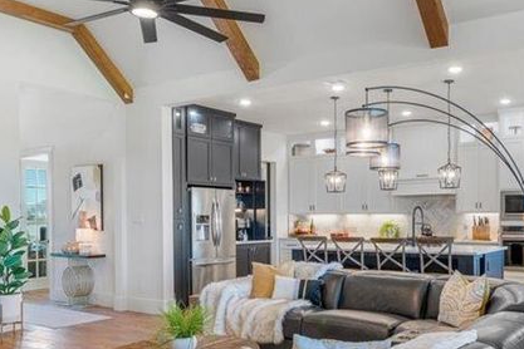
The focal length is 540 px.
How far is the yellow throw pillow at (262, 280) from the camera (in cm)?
500.4
